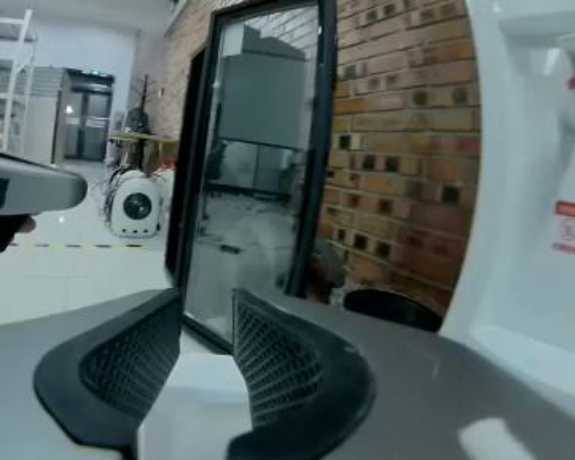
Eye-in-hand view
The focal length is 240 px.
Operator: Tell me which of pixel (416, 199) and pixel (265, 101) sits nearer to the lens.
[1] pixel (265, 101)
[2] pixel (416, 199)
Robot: 1
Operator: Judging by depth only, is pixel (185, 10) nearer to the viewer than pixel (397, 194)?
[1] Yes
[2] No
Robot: 2
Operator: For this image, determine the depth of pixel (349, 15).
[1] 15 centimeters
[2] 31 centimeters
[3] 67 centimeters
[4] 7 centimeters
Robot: 3
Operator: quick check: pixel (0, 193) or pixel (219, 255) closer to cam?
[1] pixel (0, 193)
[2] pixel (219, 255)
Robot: 1
